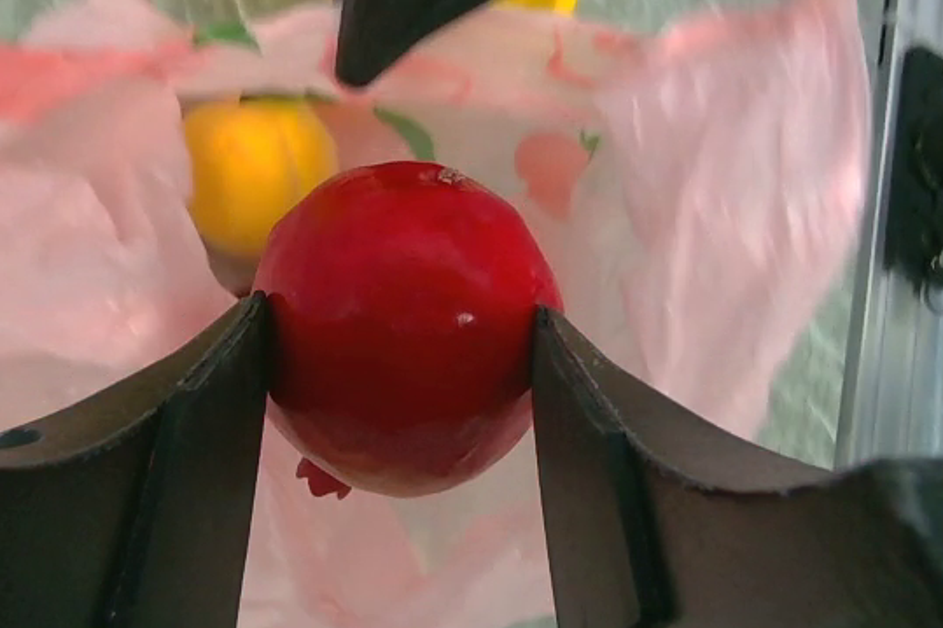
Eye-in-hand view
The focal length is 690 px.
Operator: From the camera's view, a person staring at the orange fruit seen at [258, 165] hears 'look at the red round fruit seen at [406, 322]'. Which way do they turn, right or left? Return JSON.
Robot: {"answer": "right"}
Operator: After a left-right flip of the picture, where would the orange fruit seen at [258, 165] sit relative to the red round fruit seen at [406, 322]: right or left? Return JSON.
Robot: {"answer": "right"}
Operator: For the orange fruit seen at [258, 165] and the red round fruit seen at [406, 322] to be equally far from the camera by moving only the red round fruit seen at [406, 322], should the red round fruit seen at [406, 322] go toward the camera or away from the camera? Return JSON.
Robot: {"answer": "away from the camera"}
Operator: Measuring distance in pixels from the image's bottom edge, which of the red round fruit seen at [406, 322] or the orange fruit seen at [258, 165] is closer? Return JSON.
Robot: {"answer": "the red round fruit"}
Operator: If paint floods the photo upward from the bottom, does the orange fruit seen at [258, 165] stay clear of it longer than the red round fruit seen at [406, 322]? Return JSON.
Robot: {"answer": "yes"}
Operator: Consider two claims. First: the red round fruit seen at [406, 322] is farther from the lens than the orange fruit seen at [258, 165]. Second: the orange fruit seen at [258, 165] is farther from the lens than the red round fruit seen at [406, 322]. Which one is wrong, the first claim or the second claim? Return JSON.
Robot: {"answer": "the first claim"}
